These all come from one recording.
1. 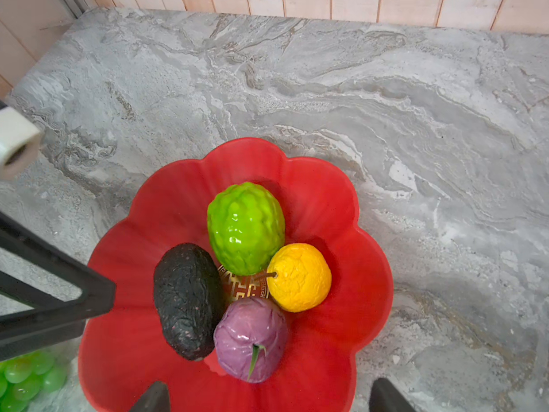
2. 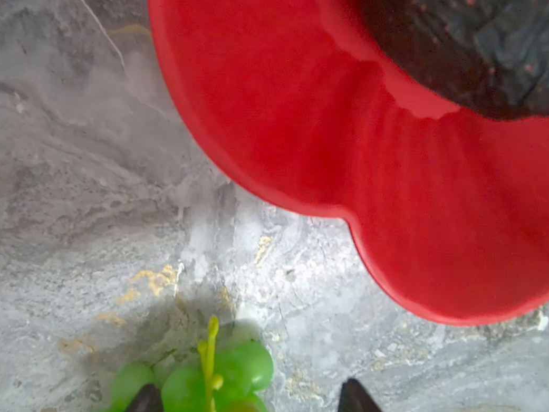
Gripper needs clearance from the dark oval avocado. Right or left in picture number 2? left
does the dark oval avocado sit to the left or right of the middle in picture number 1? left
